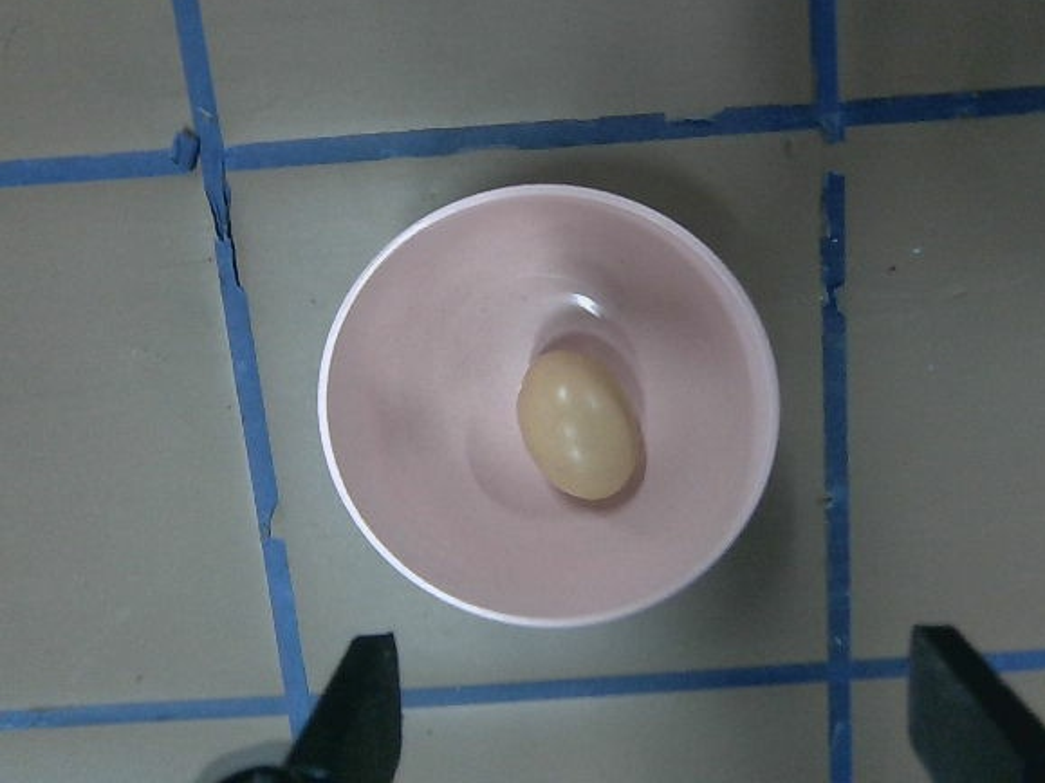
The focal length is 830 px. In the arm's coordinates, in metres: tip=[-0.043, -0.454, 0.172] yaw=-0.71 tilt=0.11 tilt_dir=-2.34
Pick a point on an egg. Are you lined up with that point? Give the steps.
Egg: pixel (574, 414)
Spot straight below the gripper: (618, 422)
Offset right in the image: about -0.016 m
Offset up in the image: about 0.005 m
Image right, in the arm's axes = (cos(yaw), sin(yaw)) = (cos(-0.71), sin(-0.71)) = (0.758, -0.652)
Image up, in the arm's axes = (-sin(yaw), cos(yaw)) = (0.652, 0.758)
Move = offset right * image right + offset up * image up = -0.016 * (0.758, -0.652) + 0.005 * (0.652, 0.758) = (-0.009, 0.014) m
Goal = tip + move = (-0.043, -0.454) + (-0.009, 0.014) = (-0.052, -0.440) m
Distance to move = sqrt((-0.009)^2 + 0.014^2) = 0.017 m
Lined up (within 0.02 m)? 0.017 < 0.02, so yes
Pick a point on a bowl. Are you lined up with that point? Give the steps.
Bowl: pixel (515, 273)
Spot straight below the gripper: (618, 422)
Offset right in the image: about -0.039 m
Offset up in the image: about 0.053 m
Image right, in the arm's axes = (cos(yaw), sin(yaw)) = (cos(-0.71), sin(-0.71)) = (0.758, -0.652)
Image up, in the arm's axes = (-sin(yaw), cos(yaw)) = (0.652, 0.758)
Move = offset right * image right + offset up * image up = -0.039 * (0.758, -0.652) + 0.053 * (0.652, 0.758) = (0.005, 0.066) m
Goal = tip + move = (-0.043, -0.454) + (0.005, 0.066) = (-0.038, -0.388) m
Distance to move = sqrt(0.005^2 + 0.066^2) = 0.066 m
Lined up (within 0.02 m)? 0.066 >= 0.02, so no
